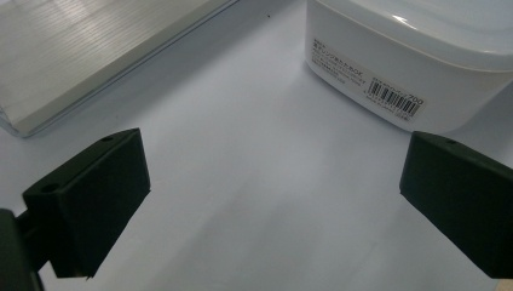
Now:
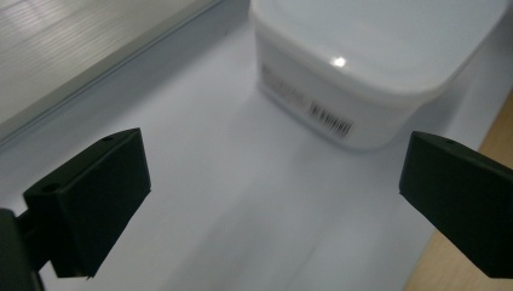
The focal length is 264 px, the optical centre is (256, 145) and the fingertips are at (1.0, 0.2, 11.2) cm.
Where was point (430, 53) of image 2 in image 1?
out of view
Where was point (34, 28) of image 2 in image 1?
[56, 27]
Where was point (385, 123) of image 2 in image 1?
[466, 98]
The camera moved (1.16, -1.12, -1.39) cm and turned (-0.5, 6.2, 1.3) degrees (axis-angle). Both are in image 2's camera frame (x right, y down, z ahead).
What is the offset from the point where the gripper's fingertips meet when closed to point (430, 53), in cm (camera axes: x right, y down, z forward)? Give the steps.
Same point in image 1: out of view, so can't triangulate
Estimated depth ≈ 12.3 cm
Right of the camera = (x - centre x) · depth / focal length = (430 - 256) · 12.3 / 264 = 8.1 cm
Down from the camera = (y - centre y) · depth / focal length = (53 - 145) · 12.3 / 264 = -4.3 cm
Offset = (right, down, depth) - fingertips = (8.1, -4.3, 12.3) - (1.0, 0.2, 11.2) = (7.1, -4.5, 1.1) cm
Between the fingers? no
